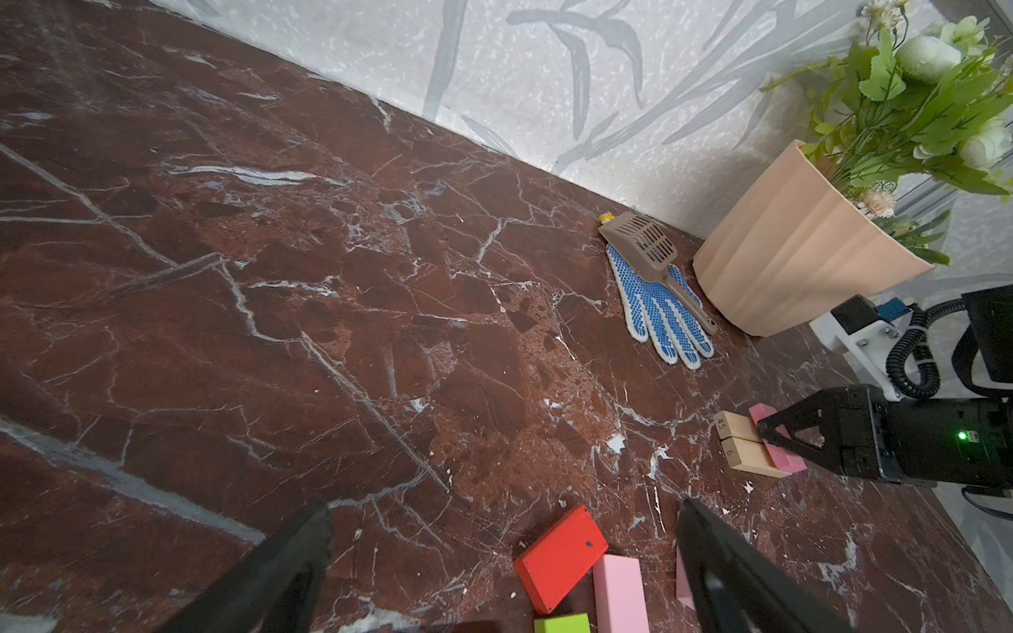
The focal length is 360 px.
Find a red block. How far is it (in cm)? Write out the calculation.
Location: (567, 550)
Opposite edges: (527, 591), (597, 526)
Size in pixels = √((597 − 527)² + (591 − 526)²) = 96 px
Actual size ≈ 6.1 cm
Distance = focal length × actual size / size in pixels = 360 × 6.1 / 96 = 22.9 cm
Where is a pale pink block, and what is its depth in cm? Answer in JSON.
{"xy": [786, 460], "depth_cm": 34.8}
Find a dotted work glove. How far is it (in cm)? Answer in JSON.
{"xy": [659, 319], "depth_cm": 42.7}
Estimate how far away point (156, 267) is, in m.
0.227
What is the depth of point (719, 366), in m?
0.438
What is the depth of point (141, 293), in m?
0.215
